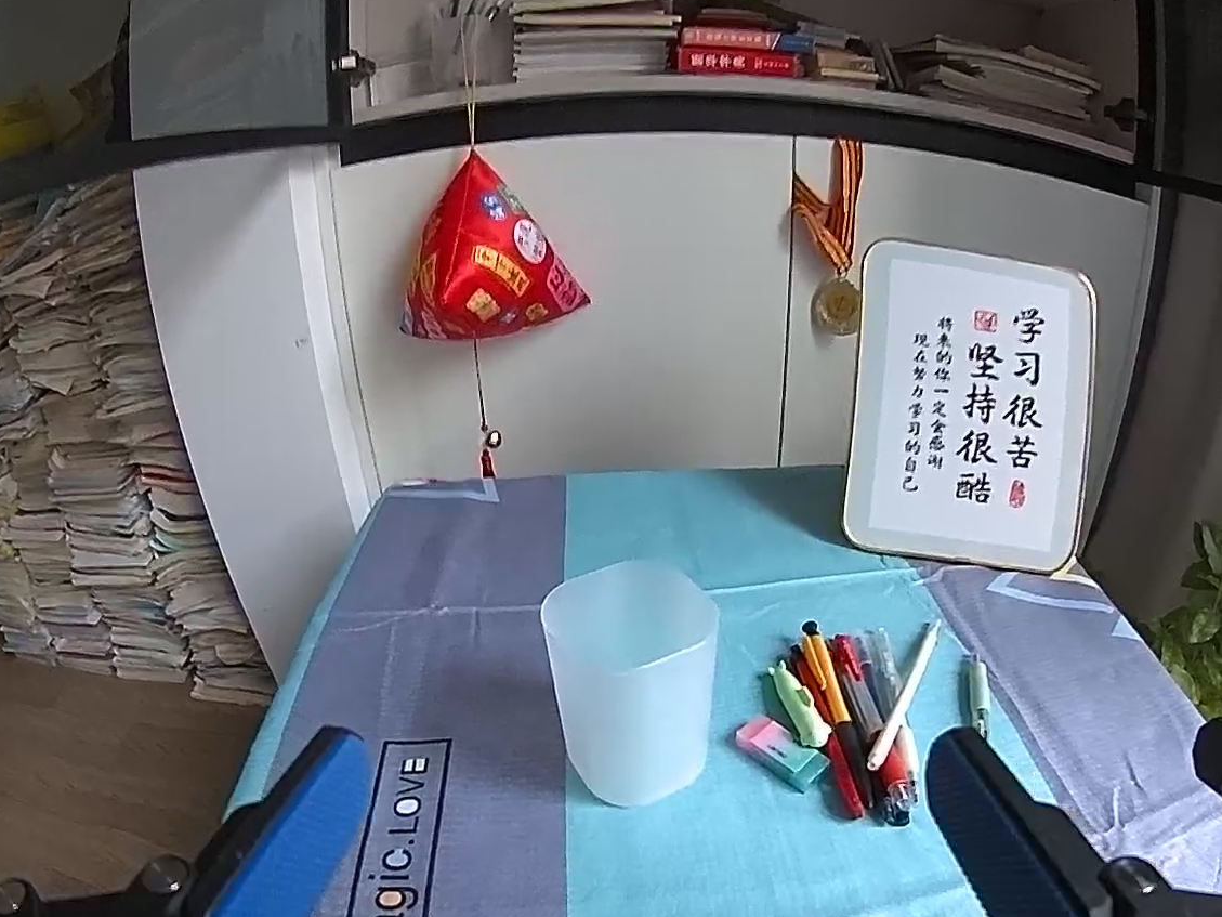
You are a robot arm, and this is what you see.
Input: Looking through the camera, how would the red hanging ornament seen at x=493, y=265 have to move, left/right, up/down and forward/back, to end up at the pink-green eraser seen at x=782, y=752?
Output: 8.4 inches right; 14.1 inches down; 9.5 inches back
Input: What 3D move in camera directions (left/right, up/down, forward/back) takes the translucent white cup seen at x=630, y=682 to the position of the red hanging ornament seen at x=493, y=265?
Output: 5.5 inches left; 12.1 inches up; 11.9 inches forward
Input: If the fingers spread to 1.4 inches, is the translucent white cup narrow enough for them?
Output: No
